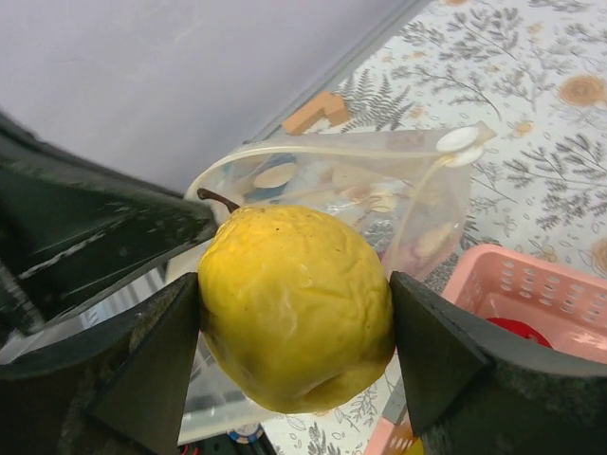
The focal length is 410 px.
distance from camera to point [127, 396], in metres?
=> roughly 0.084 m
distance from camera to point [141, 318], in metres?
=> roughly 0.097 m
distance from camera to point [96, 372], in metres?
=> roughly 0.072 m
